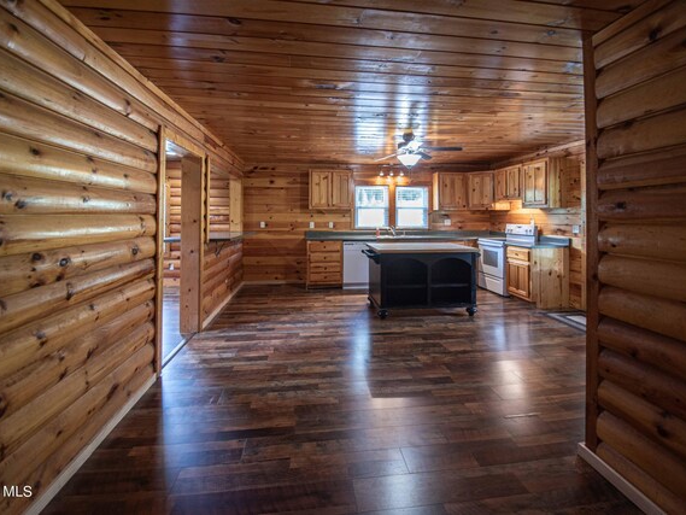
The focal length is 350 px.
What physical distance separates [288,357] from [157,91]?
2575 millimetres

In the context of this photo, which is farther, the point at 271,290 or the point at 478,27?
the point at 271,290

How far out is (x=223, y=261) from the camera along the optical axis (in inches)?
208

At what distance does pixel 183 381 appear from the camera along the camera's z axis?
283cm

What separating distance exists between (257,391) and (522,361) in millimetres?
2329

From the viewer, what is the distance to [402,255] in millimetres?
4507

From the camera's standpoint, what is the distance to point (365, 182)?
7.11 meters

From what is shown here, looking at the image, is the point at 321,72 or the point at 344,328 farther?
the point at 344,328

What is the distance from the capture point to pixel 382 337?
12.6 ft

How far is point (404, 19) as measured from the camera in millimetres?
1930

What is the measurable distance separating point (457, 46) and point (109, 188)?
236 centimetres

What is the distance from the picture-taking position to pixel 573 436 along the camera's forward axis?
2018 millimetres

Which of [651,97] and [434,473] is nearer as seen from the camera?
[651,97]

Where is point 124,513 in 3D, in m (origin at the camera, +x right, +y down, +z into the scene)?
(-0.95, 1.12, 1.55)

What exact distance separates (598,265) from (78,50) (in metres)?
2.96

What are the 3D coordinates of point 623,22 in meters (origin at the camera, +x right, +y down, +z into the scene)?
(1.32, -1.10, 1.59)

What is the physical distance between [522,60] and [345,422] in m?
2.78

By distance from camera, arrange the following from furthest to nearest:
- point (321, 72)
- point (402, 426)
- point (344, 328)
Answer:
point (344, 328), point (321, 72), point (402, 426)

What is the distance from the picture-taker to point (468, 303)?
187 inches

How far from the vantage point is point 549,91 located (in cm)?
307

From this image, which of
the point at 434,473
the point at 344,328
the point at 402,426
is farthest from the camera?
the point at 344,328

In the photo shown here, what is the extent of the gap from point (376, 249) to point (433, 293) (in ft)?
3.44

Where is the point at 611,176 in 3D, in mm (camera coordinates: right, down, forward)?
(1310, -392, 1644)
